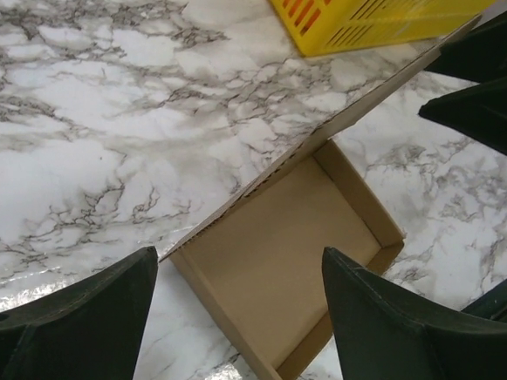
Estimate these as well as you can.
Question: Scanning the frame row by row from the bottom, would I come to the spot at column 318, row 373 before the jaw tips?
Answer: yes

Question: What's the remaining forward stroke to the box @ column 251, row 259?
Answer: about 8.1 cm

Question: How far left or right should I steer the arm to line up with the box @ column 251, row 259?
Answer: right 0.6 cm

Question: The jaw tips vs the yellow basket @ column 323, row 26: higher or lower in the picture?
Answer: lower

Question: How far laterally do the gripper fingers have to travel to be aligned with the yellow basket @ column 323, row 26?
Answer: right 8.4 cm

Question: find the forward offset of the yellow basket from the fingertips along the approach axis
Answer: about 31.5 cm

